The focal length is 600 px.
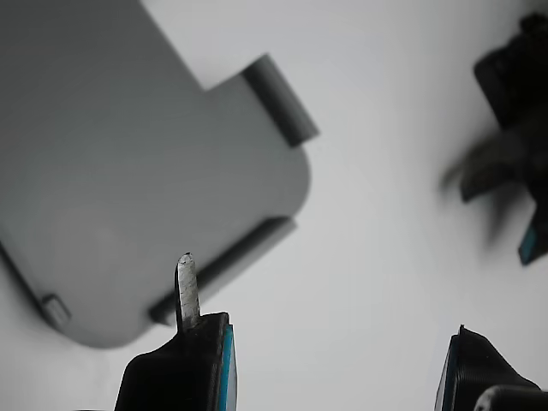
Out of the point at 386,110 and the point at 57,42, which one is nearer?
the point at 57,42

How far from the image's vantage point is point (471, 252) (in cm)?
47.6

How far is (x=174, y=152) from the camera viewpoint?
12.07 inches

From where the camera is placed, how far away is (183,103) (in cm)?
31.3

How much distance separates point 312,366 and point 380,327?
6.4 cm

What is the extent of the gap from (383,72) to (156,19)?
19.8 centimetres

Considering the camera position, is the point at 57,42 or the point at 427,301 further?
the point at 427,301

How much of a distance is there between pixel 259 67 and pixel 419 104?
19.0 cm

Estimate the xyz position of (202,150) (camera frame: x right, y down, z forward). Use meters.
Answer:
(-0.044, -0.037, 0.315)

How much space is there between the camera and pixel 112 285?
280mm

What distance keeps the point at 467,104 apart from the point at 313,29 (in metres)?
0.168

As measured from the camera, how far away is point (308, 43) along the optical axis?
0.413m

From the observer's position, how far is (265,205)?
329 millimetres

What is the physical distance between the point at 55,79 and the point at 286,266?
190 mm

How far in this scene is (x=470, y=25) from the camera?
0.520 metres

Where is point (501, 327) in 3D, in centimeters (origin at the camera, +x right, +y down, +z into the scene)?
(19.5, 9.7, 48.9)

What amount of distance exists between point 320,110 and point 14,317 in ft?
0.819

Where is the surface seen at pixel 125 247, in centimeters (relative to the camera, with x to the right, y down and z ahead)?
(-7.9, 1.4, 28.6)

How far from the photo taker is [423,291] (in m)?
0.442

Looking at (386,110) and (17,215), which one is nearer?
(17,215)

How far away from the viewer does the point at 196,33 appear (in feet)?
1.116
